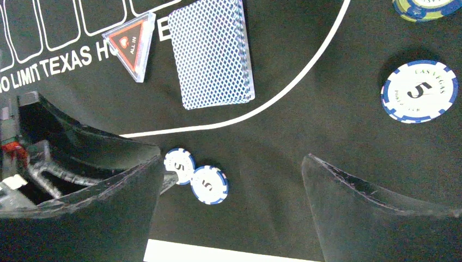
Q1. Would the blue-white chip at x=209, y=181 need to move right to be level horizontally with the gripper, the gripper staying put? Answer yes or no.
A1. Yes.

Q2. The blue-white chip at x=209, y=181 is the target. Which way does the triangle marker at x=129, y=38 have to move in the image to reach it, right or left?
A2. Right.

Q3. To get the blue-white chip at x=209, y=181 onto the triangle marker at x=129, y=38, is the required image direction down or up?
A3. Up.

